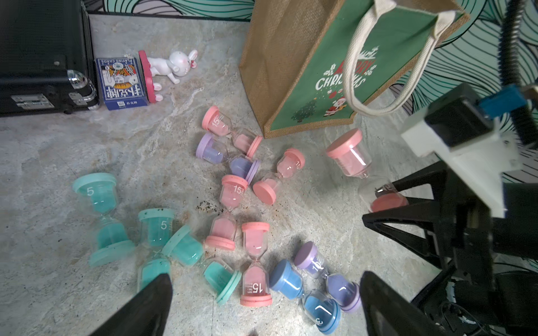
[request] Gripper needs to go left or right to reach the pink hourglass at (349,154)? Reply in plain English.
[reply] Easy: right.
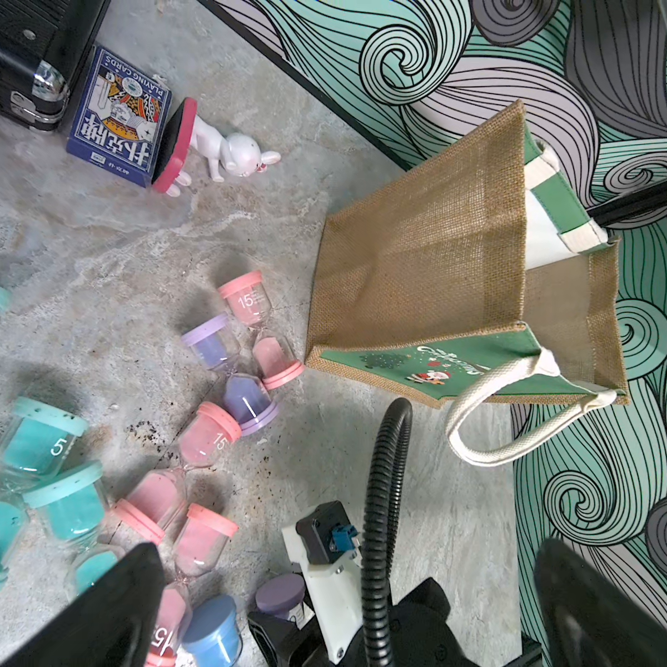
[request] Gripper needs to go left or right to reach the card box at (119,116)? Reply in plain English.
[reply] Easy: left.
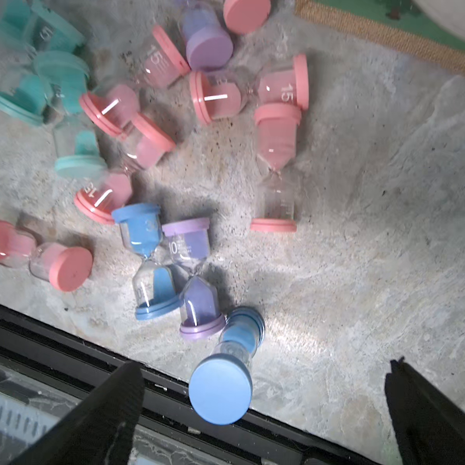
[request] Gripper needs to go left or right to reach the blue hourglass at (231,358)? Reply in plain English.
[reply] Easy: left.
